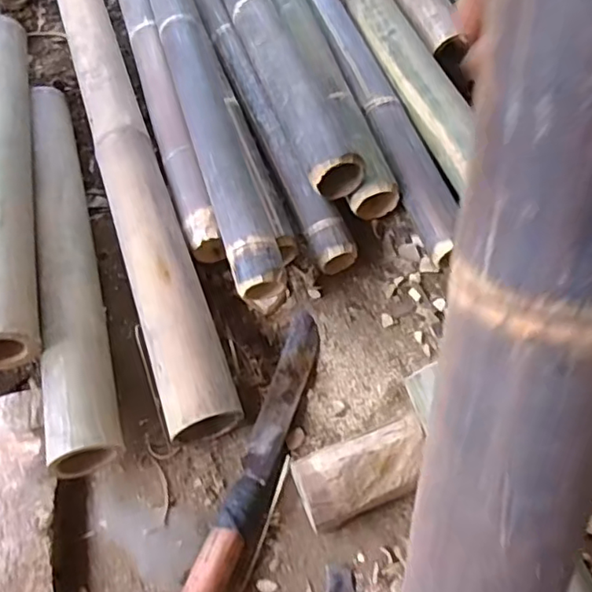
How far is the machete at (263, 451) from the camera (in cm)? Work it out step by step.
Edges: (317, 325), (209, 591)
Physical size ≈ 32.0 cm
Size in pixels = √((317 − 209)² + (591 − 325)²) = 287 px
Focal length ≈ 580 px
Distance = focal length × physical size ÷ size in pixels = 580 × 32.0 ÷ 287 = 64.7 cm
